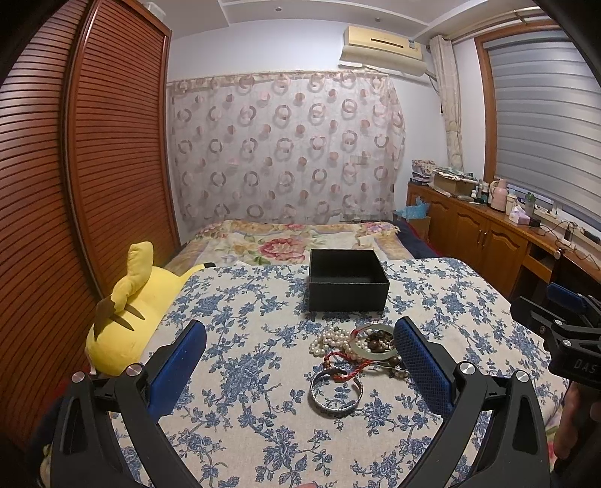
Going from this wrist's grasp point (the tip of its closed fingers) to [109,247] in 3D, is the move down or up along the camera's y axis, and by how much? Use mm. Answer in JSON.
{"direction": "up", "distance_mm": 64}

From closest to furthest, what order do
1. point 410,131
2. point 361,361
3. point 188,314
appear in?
1. point 361,361
2. point 188,314
3. point 410,131

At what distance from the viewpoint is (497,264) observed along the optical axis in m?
1.10

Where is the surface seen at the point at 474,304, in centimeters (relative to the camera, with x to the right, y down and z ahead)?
(34.9, 9.7, 35.8)

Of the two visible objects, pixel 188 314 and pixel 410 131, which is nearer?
pixel 188 314

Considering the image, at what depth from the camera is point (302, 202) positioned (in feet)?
7.34

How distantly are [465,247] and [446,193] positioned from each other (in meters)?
0.50

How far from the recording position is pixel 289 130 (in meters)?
1.93

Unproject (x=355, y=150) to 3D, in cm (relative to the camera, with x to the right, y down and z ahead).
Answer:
(53.7, -102.0, 204.0)

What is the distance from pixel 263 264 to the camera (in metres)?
1.12

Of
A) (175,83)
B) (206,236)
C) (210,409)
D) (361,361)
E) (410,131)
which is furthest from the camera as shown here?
(410,131)

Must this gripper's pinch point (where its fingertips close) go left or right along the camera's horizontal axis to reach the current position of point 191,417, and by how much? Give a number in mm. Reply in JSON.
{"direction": "left", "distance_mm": 123}

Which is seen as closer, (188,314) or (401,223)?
(188,314)

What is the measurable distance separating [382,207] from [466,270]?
1.92 meters

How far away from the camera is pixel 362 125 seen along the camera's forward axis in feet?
6.33

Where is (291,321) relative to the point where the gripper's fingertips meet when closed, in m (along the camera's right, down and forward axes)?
(-0.013, 0.070, 0.228)

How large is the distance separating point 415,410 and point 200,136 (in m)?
2.38

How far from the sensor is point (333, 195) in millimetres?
2232

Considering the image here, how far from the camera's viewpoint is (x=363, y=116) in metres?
1.89

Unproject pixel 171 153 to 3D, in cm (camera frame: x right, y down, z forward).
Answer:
(-127.6, -101.9, 188.2)

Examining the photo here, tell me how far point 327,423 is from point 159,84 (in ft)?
5.08

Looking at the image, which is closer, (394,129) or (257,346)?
(257,346)

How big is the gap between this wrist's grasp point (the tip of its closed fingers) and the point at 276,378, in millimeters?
176

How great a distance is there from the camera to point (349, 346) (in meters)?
0.29

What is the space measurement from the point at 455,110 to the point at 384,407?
2.51m

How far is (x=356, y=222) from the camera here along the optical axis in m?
2.34

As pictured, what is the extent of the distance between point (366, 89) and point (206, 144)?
1.66 meters
